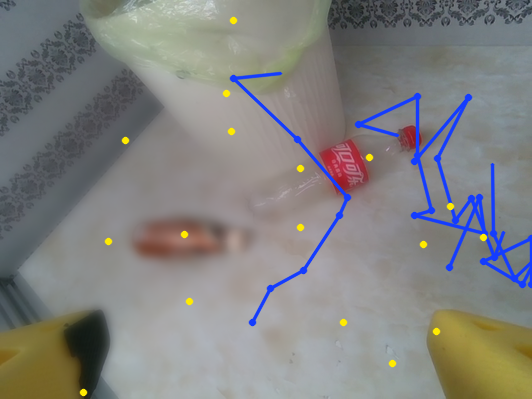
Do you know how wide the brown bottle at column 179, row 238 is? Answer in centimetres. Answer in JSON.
{"estimate_cm": 5.0}

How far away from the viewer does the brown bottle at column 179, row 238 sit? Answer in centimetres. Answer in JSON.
{"estimate_cm": 45.2}

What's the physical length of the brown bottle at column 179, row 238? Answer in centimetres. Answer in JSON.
{"estimate_cm": 16.9}

